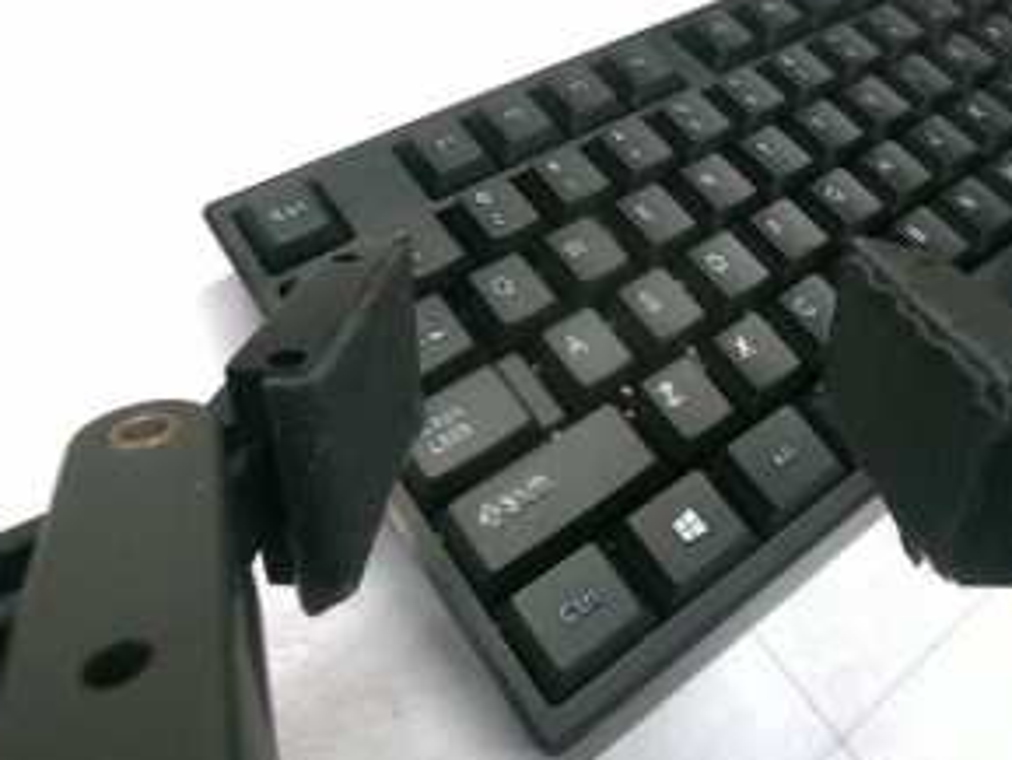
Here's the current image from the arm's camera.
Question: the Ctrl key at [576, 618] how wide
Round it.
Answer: 0.02 metres.

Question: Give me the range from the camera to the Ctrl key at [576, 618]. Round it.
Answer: 0.12 metres.

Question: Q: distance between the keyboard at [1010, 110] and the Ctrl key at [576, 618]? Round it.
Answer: 0.18 metres.

